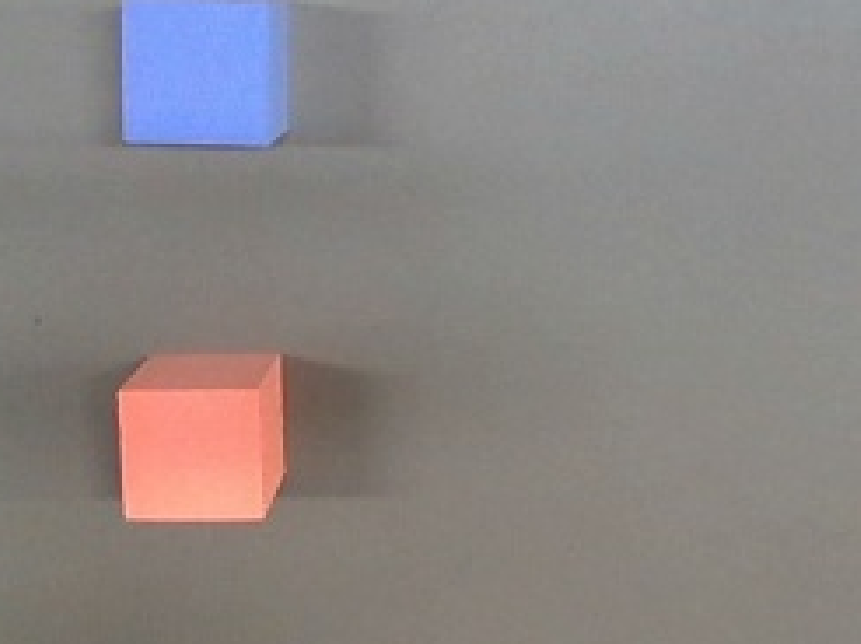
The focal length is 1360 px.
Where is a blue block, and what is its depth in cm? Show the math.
Position in the image: (204, 61)
Edges: (124, 71), (285, 71)
Span in pixels = 285 - 124 = 161 px
True span ≈ 6.6 cm
Distance = focal length * true span / span in pixels = 1360 * 6.6 / 161 = 55.8 cm
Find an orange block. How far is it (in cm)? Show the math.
Position in the image: (197, 414)
Edges: (201, 355), (201, 519)
Span in pixels = 519 - 355 = 164 px
True span ≈ 7.4 cm
Distance = focal length * true span / span in pixels = 1360 * 7.4 / 164 = 61.4 cm
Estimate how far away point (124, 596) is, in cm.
66.9
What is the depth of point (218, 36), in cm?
55.4
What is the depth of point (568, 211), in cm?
63.7
